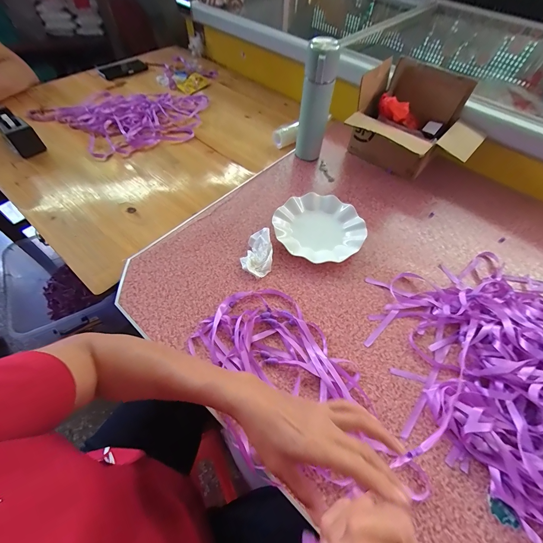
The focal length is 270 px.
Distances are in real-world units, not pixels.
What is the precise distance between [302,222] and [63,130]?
0.82 meters

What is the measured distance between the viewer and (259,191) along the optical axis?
0.64 metres

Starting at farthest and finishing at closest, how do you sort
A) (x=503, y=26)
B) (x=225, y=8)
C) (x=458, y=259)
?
(x=503, y=26), (x=225, y=8), (x=458, y=259)

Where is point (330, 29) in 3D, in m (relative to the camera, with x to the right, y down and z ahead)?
(0.380, -1.544, 1.744)

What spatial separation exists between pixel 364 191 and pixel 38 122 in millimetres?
973

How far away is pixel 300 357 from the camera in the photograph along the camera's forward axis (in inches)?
17.21

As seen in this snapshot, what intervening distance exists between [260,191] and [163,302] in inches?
13.04

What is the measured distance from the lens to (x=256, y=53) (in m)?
1.01

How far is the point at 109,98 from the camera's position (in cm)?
87.7

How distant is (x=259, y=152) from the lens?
869 millimetres

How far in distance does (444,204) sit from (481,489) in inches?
21.16

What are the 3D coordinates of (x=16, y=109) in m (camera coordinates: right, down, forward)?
(-0.902, -0.572, 0.964)

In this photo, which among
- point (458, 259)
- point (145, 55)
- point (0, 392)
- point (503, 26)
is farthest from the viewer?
point (503, 26)

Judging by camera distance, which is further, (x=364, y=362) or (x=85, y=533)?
(x=364, y=362)

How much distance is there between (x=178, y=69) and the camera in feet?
3.02

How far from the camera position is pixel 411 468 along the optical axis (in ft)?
1.18

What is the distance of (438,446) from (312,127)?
25.05 inches

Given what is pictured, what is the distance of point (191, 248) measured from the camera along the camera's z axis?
0.55 meters

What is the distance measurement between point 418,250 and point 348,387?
12.75 inches

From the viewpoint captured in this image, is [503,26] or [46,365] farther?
[503,26]

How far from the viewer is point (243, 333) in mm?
445

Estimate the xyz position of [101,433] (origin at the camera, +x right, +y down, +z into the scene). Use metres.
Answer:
(-0.312, 0.298, 0.501)

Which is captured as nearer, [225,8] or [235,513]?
[235,513]
